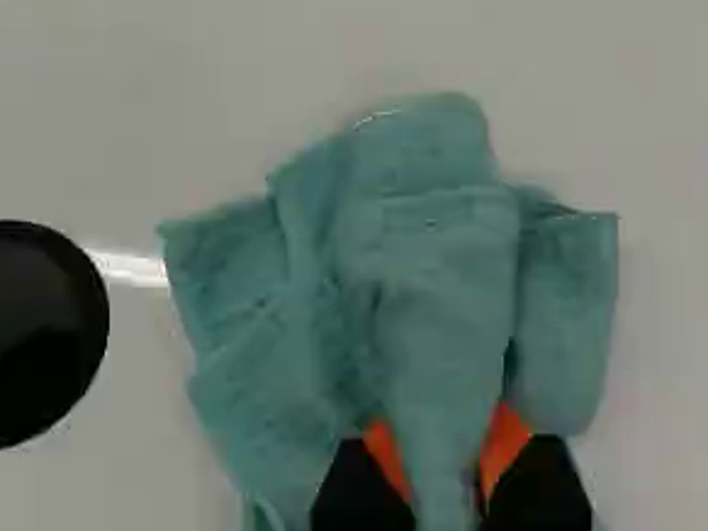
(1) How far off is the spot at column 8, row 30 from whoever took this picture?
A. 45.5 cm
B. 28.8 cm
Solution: B
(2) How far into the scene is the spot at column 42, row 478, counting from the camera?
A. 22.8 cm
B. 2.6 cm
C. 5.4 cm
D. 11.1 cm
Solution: A
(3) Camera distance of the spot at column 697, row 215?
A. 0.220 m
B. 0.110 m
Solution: A
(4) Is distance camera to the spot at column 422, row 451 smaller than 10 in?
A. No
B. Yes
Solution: B
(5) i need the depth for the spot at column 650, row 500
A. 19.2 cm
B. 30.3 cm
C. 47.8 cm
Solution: A
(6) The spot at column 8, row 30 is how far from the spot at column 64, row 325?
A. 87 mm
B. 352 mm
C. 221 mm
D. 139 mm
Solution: D
